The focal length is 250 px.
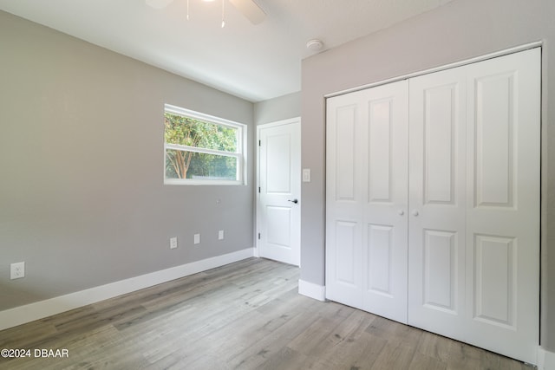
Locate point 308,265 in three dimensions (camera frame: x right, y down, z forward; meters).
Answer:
(0.31, 0.82, 2.51)

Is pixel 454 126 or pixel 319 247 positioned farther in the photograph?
pixel 319 247

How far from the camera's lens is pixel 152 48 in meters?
2.38

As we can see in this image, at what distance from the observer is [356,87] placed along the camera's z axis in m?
2.20

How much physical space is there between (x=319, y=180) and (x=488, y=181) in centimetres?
125

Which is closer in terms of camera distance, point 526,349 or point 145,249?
point 526,349

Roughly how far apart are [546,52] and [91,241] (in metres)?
3.66

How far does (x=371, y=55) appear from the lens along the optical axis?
83.2 inches

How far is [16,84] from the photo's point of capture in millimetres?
1940

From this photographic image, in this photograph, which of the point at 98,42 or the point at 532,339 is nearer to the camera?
the point at 532,339

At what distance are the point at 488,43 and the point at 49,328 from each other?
3.74 metres

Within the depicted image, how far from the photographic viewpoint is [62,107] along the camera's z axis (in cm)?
215

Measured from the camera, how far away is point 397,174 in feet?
6.61

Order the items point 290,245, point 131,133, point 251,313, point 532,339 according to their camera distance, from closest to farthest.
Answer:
point 532,339 < point 251,313 < point 131,133 < point 290,245

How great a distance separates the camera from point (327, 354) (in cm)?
163

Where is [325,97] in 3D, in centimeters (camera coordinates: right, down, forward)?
(47, -85, 241)

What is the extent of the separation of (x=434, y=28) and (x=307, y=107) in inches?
45.5

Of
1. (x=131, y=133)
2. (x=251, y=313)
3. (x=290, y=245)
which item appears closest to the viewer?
(x=251, y=313)

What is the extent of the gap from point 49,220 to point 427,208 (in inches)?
120

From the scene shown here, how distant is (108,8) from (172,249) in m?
2.33

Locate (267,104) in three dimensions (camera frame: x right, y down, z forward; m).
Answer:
(-0.15, -1.23, 3.77)

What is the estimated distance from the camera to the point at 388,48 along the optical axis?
2025 millimetres

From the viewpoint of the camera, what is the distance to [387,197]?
207cm
